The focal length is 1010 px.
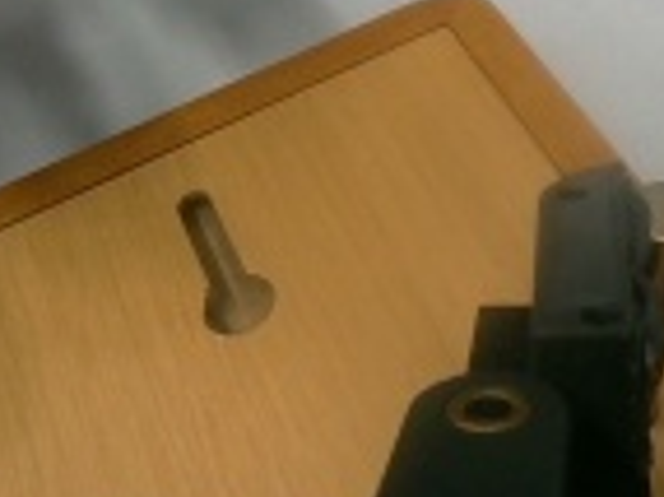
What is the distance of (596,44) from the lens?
0.619 ft

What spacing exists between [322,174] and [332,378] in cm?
3.5

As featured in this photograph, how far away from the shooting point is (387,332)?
14.0 cm

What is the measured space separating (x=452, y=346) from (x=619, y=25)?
8.8 cm

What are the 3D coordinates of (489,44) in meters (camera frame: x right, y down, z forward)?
(0.026, -0.034, 0.166)

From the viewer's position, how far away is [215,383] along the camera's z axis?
0.143m

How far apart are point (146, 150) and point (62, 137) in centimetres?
4.3

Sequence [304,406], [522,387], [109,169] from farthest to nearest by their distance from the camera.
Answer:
[109,169]
[304,406]
[522,387]

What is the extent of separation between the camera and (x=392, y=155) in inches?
6.21

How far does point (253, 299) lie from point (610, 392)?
8.4cm

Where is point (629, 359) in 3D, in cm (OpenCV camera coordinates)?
(2.1, 0.8, 7.1)

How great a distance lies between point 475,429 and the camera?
69 mm

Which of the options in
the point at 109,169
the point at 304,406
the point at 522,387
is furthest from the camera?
the point at 109,169

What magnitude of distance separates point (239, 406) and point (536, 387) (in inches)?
2.92

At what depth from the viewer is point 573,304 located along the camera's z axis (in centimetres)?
7.4

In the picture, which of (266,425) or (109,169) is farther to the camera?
(109,169)

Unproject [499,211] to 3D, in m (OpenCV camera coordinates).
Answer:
(0.025, -0.005, 0.147)

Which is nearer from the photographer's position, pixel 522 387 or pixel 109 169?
pixel 522 387

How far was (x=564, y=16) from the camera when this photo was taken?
7.68 inches

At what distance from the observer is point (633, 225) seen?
0.083m

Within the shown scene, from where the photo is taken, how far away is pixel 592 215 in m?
0.084
